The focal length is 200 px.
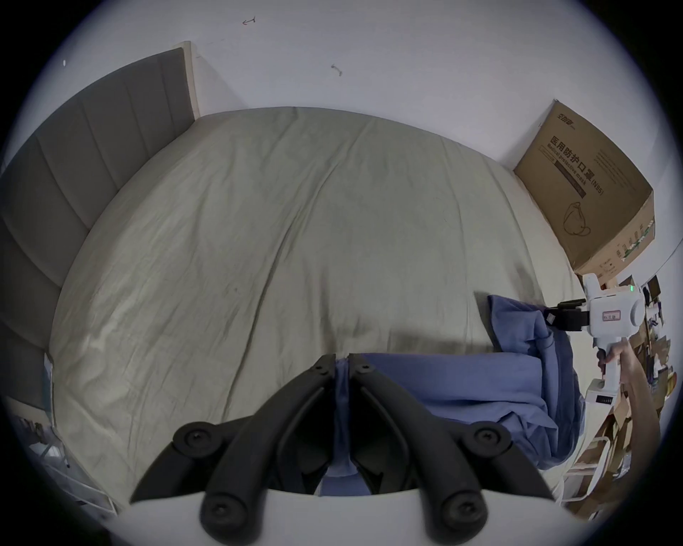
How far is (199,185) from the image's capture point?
299mm

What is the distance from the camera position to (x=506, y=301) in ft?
0.78

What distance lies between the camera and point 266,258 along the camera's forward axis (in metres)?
0.24

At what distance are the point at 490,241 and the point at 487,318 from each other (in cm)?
17.7

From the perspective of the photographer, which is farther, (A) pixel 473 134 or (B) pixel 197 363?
(A) pixel 473 134

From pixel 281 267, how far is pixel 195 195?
23.7cm

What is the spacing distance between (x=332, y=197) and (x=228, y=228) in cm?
16.9

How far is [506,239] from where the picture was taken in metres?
0.35

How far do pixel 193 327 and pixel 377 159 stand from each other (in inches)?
18.20

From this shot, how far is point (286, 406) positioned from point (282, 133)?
22.28 inches

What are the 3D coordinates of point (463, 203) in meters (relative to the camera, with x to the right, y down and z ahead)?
(0.270, -0.157, 0.379)

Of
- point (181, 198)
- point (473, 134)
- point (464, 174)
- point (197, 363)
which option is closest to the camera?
point (197, 363)

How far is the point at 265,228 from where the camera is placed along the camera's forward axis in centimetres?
26.5

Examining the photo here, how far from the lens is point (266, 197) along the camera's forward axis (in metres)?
0.30

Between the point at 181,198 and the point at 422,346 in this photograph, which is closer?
the point at 422,346

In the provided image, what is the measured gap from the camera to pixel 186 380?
155mm

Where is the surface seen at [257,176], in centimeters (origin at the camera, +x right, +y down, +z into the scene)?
(-15.6, -17.9, 32.4)

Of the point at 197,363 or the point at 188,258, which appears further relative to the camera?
the point at 188,258

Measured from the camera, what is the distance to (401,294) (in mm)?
244

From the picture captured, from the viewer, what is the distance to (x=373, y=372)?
0.09 meters

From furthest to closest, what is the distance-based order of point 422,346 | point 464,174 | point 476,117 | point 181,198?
point 476,117 > point 464,174 > point 181,198 > point 422,346

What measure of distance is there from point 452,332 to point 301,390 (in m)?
0.22

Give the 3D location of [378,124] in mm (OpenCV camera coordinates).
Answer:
(122, -499, 550)
